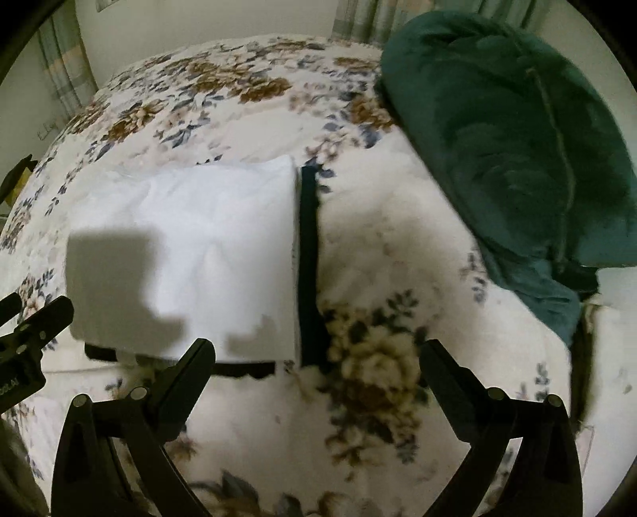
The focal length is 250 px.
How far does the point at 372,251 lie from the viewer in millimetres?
275

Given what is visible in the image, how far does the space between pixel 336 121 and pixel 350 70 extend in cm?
26.8

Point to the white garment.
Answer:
[207, 247]

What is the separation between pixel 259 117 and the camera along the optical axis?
1.108ft

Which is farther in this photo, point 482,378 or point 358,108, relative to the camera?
point 358,108

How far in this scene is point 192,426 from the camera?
188 mm

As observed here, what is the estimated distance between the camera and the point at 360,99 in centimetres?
39.1

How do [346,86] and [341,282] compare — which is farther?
[346,86]

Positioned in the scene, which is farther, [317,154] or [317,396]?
[317,154]

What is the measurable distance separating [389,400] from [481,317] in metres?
0.166

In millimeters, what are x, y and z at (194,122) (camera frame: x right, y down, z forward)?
(-205, -248, 323)

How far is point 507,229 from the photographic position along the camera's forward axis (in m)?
0.239

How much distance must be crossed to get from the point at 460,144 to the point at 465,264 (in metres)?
0.169

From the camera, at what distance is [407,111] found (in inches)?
12.60

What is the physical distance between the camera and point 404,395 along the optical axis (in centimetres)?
22.3

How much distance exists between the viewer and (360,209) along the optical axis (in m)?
0.292

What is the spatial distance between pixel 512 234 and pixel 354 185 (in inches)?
8.80

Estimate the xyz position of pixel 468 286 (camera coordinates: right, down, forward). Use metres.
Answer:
(0.203, 0.024, 0.278)

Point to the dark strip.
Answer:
(311, 271)
